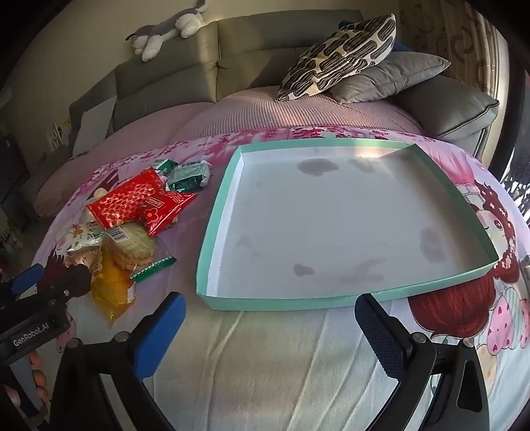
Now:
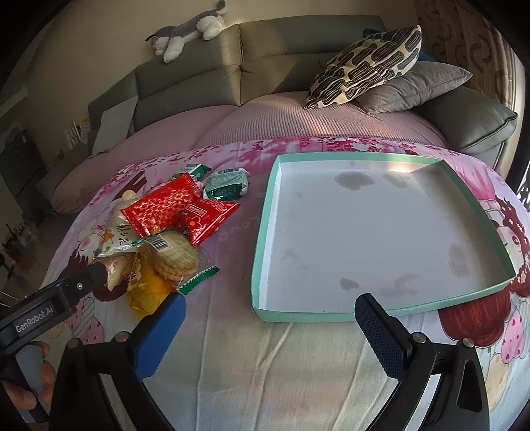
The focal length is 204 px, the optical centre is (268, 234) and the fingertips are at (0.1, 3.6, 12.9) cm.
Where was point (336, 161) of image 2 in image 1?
[299, 149]
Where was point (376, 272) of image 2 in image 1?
[334, 257]
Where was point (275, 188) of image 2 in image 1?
[233, 178]
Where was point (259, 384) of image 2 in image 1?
[210, 374]
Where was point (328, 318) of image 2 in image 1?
[279, 306]
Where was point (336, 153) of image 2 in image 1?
[300, 140]
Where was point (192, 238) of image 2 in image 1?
[149, 229]
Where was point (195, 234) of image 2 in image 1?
[152, 225]
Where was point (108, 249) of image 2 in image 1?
[76, 244]
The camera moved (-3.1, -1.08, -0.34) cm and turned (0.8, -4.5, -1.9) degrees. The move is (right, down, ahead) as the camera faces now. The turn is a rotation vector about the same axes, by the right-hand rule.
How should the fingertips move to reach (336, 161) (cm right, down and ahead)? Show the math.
In image 1: (299, 149)
Lens distortion: too large to triangulate
Depth by eye ≈ 28.3 cm
Right of the camera ≈ 10.2 cm
Down from the camera ≈ -11.0 cm
Offset = (right, down, depth) − fingertips = (10.2, -11.0, 28.3) − (0.1, 3.6, 12.9) = (10.1, -14.6, 15.4) cm
Between the fingers? no
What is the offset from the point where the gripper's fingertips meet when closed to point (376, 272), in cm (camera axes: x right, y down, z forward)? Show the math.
In image 1: (334, 257)
Lens distortion: too large to triangulate
Depth by eye ≈ 17.4 cm
Right of the camera ≈ 10.3 cm
Down from the camera ≈ 3.6 cm
Offset = (right, down, depth) − fingertips = (10.3, 3.6, 17.4) − (0.1, 3.6, 12.9) = (10.2, 0.0, 4.5) cm
Between the fingers? no
